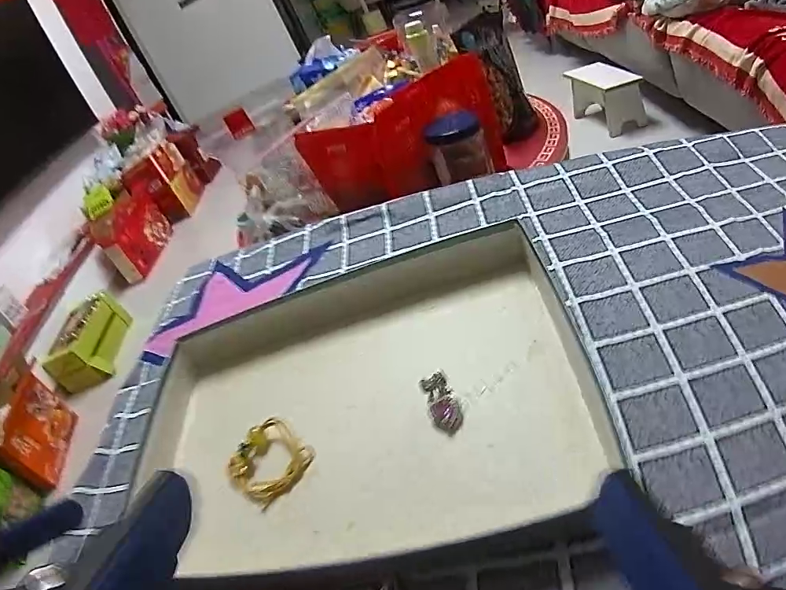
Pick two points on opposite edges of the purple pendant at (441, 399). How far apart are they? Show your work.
True size: about 3.6 cm
Edge pixels: (432, 373), (454, 433)
Size in pixels = sqrt((454 - 432)^2 + (433 - 373)^2) = 64 px
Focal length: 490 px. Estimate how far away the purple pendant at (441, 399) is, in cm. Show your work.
Distance from the camera = focal length * true size / size in pixels = 490 * 3.6 / 64 = 27.6 cm
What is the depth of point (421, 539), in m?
0.224
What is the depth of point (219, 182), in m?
2.640
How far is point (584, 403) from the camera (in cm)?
24.2
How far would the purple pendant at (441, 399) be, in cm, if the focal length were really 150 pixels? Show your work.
Distance from the camera = focal length * true size / size in pixels = 150 * 3.6 / 64 = 8.4 cm
